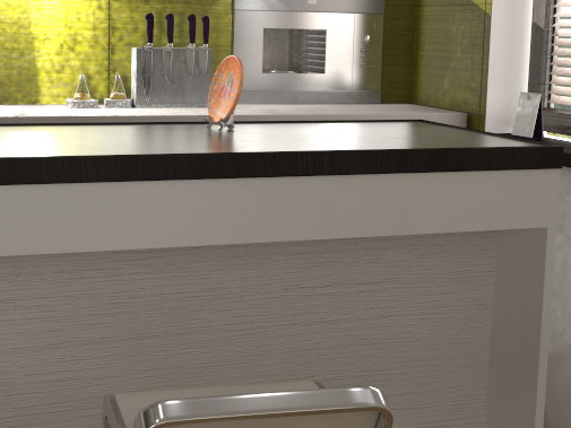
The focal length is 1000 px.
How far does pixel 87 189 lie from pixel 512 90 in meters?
2.26

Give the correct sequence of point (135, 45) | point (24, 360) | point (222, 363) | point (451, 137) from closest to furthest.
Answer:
point (24, 360)
point (222, 363)
point (451, 137)
point (135, 45)

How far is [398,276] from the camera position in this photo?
100 inches

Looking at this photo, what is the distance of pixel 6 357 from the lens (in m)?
2.20

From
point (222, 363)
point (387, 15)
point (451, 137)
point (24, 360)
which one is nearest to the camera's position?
point (24, 360)

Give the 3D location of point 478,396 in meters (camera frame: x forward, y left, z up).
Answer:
(2.70, -0.51, -0.48)

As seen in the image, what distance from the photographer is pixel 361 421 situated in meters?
1.60

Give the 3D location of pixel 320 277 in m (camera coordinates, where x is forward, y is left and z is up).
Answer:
(2.46, -0.08, -0.15)

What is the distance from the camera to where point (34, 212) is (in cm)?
196

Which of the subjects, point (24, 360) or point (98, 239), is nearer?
point (98, 239)

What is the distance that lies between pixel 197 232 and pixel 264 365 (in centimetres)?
49

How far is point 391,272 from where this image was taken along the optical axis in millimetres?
2533

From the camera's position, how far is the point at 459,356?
266cm

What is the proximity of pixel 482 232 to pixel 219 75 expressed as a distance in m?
0.79

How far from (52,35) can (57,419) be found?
1833 millimetres

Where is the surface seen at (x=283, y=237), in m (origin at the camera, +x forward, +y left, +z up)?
(2.17, 0.01, -0.05)

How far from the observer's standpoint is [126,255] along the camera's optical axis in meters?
2.26

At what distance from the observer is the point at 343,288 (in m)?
2.49

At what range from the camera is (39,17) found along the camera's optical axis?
11.9ft

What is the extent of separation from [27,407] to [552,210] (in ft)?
4.27

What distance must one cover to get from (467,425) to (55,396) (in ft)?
3.60

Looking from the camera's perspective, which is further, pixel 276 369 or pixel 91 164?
pixel 276 369

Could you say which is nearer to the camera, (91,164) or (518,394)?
(91,164)
